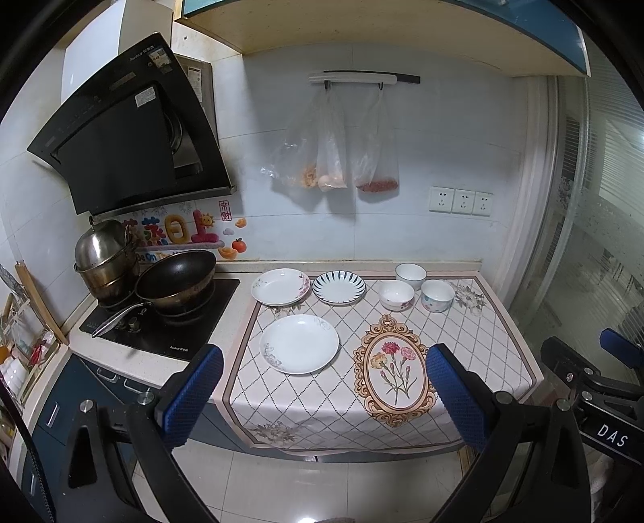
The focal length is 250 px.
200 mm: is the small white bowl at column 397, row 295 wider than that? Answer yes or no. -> No
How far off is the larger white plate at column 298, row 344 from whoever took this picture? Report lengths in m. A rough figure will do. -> 0.66 m
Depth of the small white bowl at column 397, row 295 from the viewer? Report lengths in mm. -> 780 mm
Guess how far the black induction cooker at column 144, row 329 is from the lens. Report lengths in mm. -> 678 mm
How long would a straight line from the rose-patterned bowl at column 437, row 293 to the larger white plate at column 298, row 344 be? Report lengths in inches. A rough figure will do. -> 19 in
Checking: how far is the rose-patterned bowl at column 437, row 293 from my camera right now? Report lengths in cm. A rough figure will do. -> 76 cm
